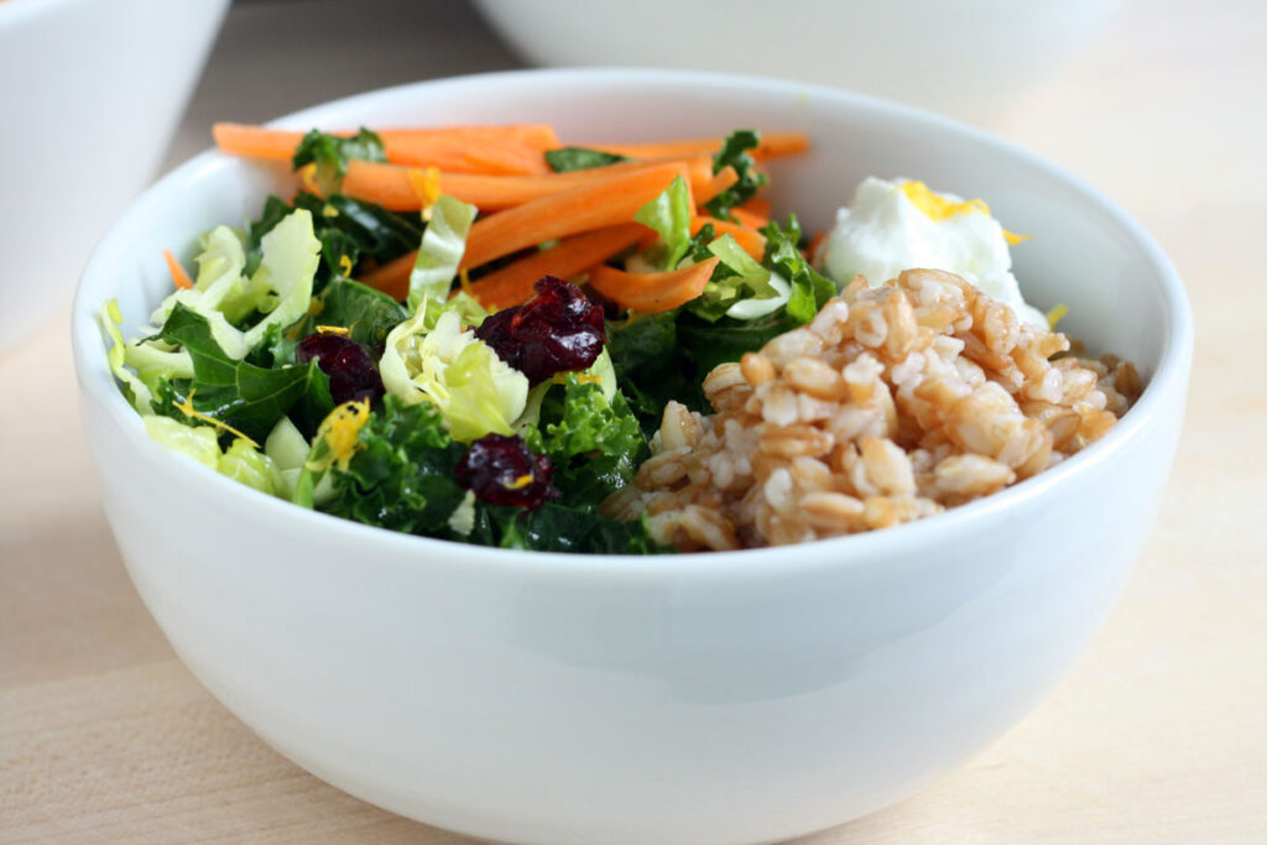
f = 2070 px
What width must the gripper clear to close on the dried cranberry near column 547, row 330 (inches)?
0.5

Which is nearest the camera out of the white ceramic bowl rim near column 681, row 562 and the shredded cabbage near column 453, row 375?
white ceramic bowl rim

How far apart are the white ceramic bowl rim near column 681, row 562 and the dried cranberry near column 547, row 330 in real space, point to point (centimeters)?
5.6

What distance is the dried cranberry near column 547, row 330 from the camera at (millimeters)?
269

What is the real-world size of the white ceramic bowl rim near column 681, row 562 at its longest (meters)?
0.128

